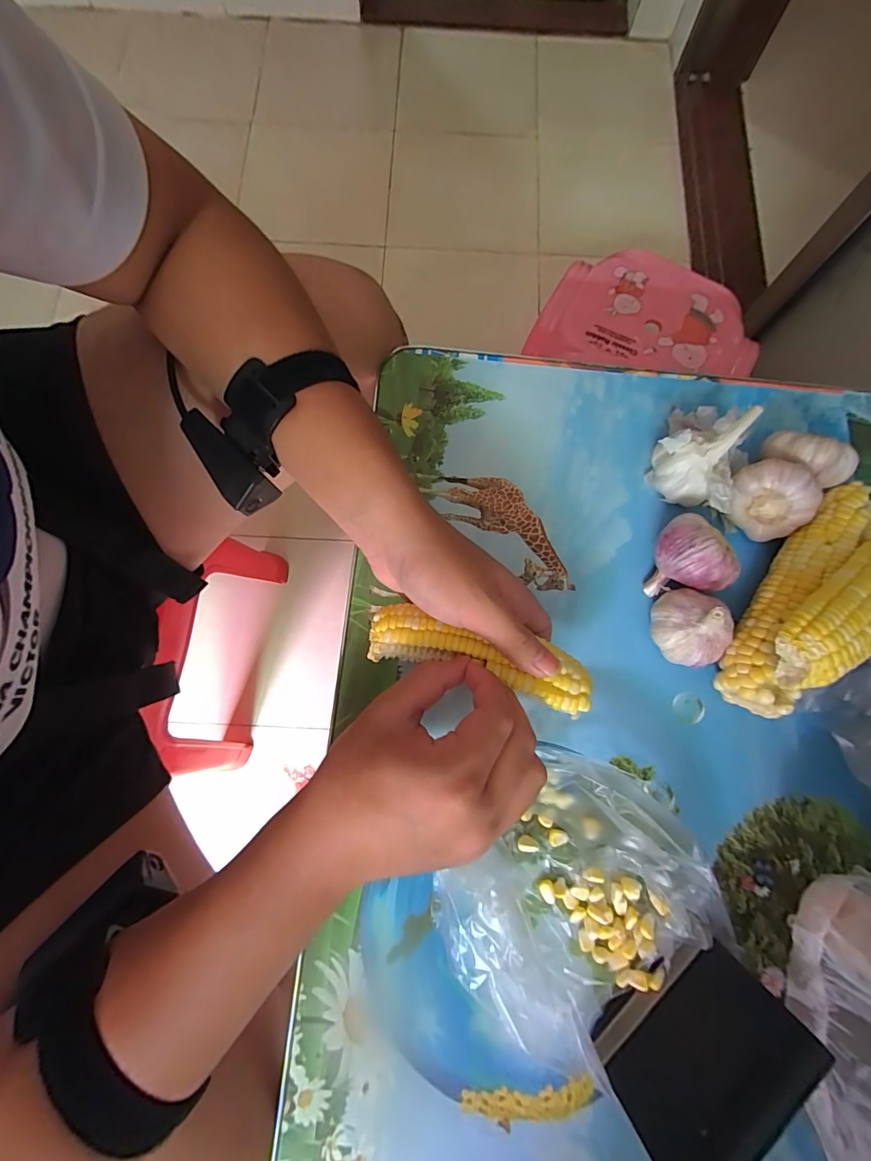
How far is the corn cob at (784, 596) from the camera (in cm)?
30.9
